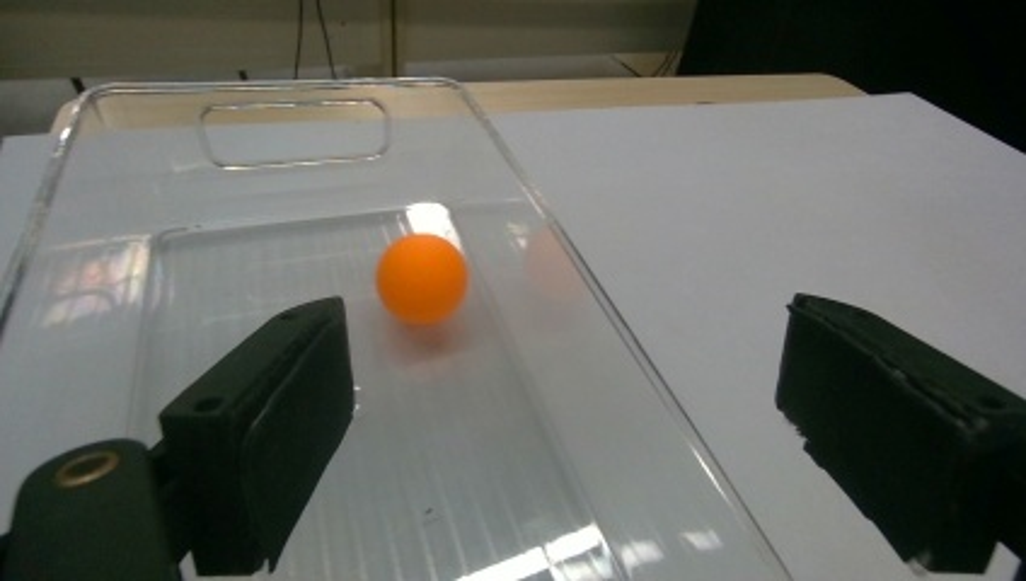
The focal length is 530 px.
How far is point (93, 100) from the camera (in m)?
0.213
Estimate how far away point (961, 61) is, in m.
0.919
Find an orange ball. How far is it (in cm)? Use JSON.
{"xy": [419, 279], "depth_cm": 22.2}
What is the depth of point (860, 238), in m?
0.358
